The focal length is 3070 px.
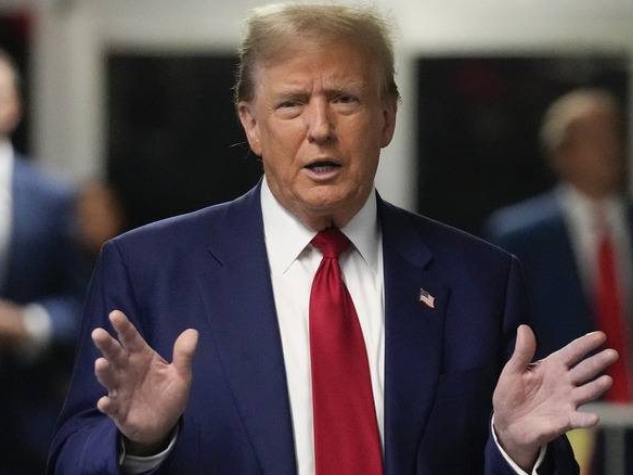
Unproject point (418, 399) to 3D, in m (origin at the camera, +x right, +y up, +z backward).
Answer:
(0.19, -0.30, -5.75)

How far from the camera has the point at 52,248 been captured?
1115 cm

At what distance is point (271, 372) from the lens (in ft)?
18.7

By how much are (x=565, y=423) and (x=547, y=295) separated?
5716 millimetres

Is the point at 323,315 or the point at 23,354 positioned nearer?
the point at 323,315

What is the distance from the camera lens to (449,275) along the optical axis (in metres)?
6.13

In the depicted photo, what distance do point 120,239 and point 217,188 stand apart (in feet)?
24.3

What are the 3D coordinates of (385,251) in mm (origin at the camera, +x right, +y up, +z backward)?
(136, -27, -6079)

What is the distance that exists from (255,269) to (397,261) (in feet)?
0.99

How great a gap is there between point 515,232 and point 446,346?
5329 millimetres

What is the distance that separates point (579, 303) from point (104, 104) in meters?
3.15

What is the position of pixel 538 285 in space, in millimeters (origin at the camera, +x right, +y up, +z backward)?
(803, -175, -11104)

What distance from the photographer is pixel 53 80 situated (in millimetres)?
13465

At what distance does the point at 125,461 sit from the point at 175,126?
26.2ft

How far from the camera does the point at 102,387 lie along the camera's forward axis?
5.78m

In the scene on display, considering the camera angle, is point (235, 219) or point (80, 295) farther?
point (80, 295)

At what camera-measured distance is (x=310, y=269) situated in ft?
19.8

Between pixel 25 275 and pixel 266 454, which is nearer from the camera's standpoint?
pixel 266 454

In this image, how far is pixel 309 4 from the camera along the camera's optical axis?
6.04 m

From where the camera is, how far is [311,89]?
230 inches

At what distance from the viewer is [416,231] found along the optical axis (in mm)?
6223
